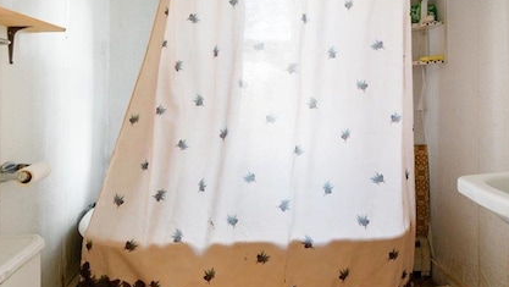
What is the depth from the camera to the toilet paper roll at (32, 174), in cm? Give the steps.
Opposite edges: (17, 178), (51, 167)
Physical span across the view ≈ 12.7 cm
Span in the image = sqrt((51 - 17)^2 + (178 - 167)^2) = 36 px
Focal length ≈ 350 px
Distance from the camera = focal length * physical span / span in the image = 350 * 12.7 / 36 = 123.5 cm
